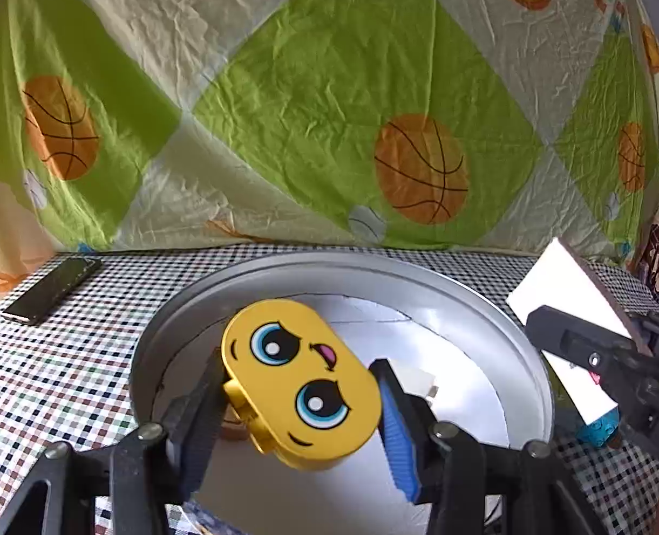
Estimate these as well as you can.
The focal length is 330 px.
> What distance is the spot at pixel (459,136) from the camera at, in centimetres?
About 42.0 centimetres.
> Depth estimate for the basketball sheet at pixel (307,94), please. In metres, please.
About 0.369 metres.
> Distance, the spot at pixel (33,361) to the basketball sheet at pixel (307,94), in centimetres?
About 42.7 centimetres.
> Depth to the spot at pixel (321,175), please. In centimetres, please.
About 43.0 centimetres.
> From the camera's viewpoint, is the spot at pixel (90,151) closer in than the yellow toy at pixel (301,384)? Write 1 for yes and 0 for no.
0
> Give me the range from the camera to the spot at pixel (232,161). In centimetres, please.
About 41.1 centimetres.
